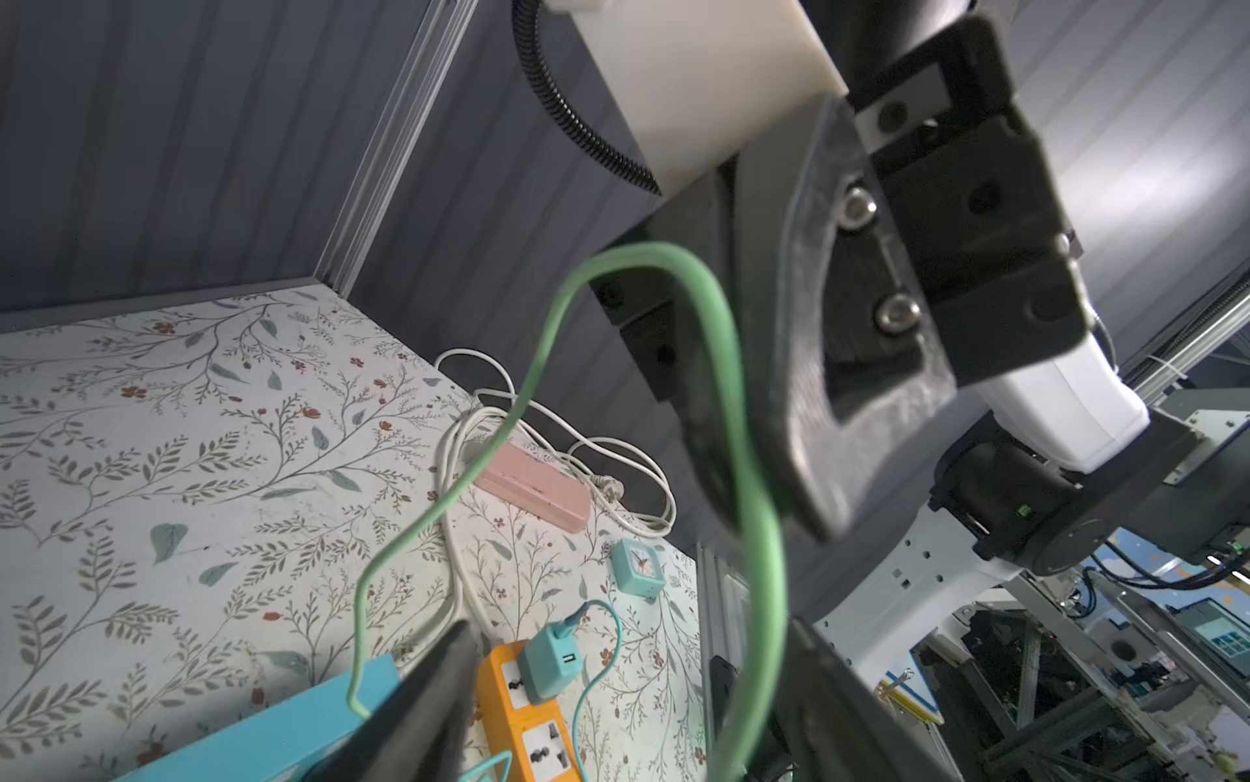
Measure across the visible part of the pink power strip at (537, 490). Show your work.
Real span ≈ 6.5 cm
Opposite edges: (526, 511), (551, 466)
Span in pixels = √((551 − 526)² + (511 − 466)²) = 51 px
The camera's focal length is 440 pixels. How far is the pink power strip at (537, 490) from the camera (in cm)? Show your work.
Distance = focal length × real span / span in pixels = 440 × 6.5 / 51 = 56.1 cm
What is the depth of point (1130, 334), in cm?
57.8
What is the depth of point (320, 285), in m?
0.637
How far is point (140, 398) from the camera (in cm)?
36.5
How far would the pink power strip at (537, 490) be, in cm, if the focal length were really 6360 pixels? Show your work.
Distance = focal length × real span / span in pixels = 6360 × 6.5 / 51 = 810.6 cm
